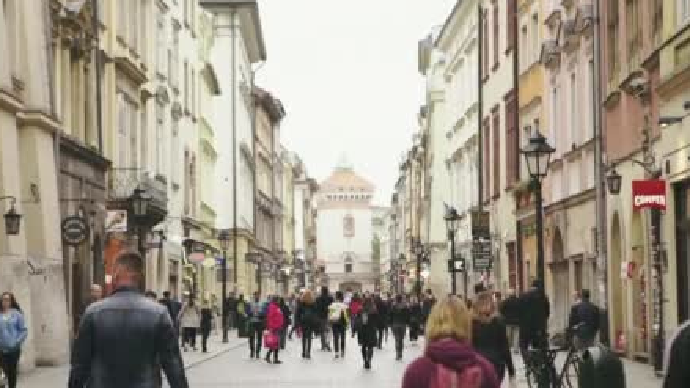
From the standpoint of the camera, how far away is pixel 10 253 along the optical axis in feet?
102

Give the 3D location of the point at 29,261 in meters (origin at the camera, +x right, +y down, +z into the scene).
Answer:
(-6.12, 1.31, 33.40)

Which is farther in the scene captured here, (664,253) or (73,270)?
(73,270)

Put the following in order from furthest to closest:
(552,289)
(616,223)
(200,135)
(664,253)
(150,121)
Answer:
(200,135) → (150,121) → (552,289) → (616,223) → (664,253)

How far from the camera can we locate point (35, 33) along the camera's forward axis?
1347 inches

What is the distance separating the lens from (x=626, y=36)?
110ft

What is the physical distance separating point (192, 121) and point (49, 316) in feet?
114

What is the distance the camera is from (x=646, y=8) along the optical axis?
30.7m

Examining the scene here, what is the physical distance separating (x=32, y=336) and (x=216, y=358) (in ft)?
33.2

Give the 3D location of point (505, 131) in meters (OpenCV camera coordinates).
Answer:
(5.09, -2.00, 54.84)

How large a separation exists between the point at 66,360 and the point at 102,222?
9.31 metres

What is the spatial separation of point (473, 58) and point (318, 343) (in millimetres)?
15582

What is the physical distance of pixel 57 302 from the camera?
34.4 metres

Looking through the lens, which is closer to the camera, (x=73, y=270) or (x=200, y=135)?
(x=73, y=270)

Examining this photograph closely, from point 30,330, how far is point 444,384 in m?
25.6

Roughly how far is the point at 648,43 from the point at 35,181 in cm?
1238

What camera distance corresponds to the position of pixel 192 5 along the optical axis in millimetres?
71015

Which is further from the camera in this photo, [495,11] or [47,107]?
[495,11]

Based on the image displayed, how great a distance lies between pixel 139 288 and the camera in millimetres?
10276

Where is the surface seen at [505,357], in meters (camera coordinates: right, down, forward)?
(1.52, 1.55, 16.39)

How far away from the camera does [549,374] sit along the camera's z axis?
2387 centimetres

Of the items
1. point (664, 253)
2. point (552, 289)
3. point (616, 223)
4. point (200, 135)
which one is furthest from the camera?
point (200, 135)

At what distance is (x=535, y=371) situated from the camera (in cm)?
2387
